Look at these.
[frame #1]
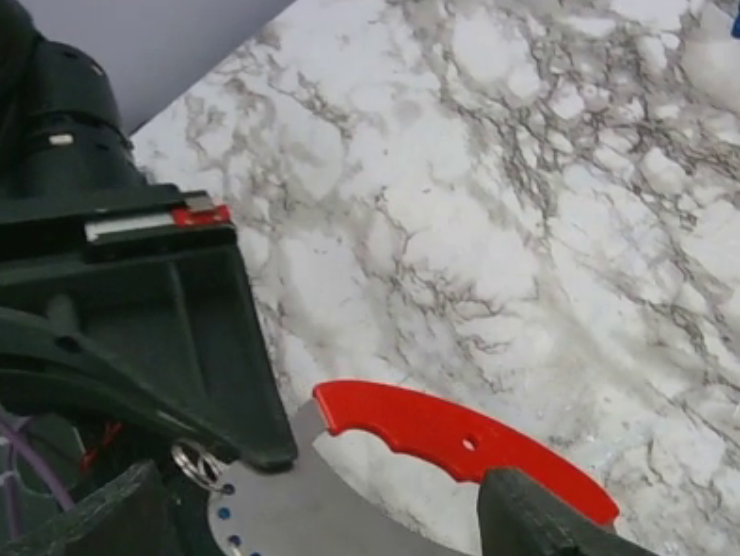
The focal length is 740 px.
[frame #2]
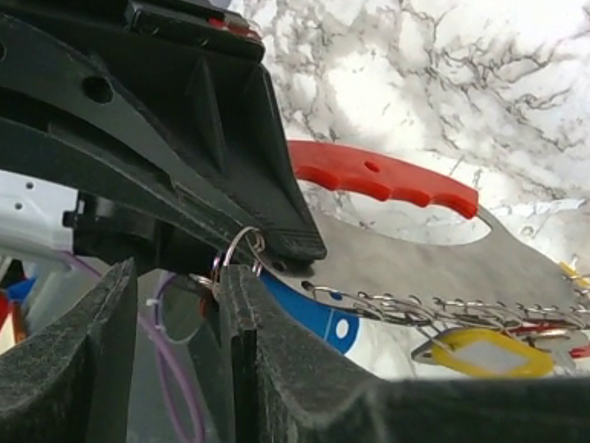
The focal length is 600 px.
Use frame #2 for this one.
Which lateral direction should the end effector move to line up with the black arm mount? left
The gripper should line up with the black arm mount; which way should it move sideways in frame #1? left
